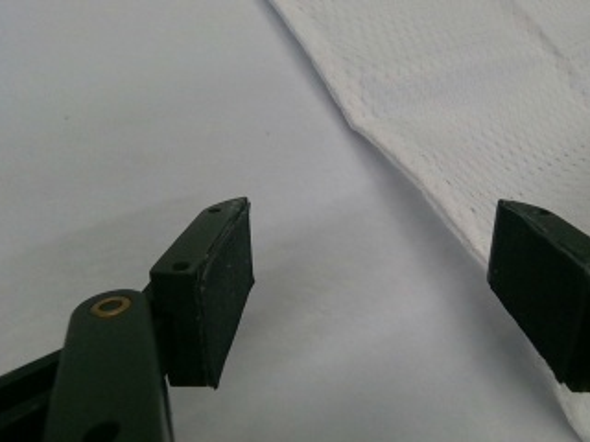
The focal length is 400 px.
Camera-to-spot at pixel x=139, y=223 range?
Answer: 5.4 inches or so.
depth of the spot at pixel x=552, y=269
Answer: 3.0 inches or so.
Could you check if the spot at pixel x=244, y=85 is closer to the camera than 10 inches?
Answer: Yes.
Would the spot at pixel x=198, y=240 be farther from the viewpoint than the spot at pixel x=474, y=185?
Answer: No.
How far from the camera would you say the spot at pixel x=288, y=325 is?
Answer: 5.2 inches, roughly.
Tell me how far into the scene the spot at pixel x=519, y=409 sits, measured from the camera.
Answer: Its depth is about 5.2 inches.
Now find how far the spot at pixel x=198, y=240 is from the spot at pixel x=552, y=269.
Answer: Around 2.8 inches.
Estimate the true distance between the spot at pixel x=519, y=409 and the spot at pixel x=474, y=185.
Answer: 3.5 inches or so.
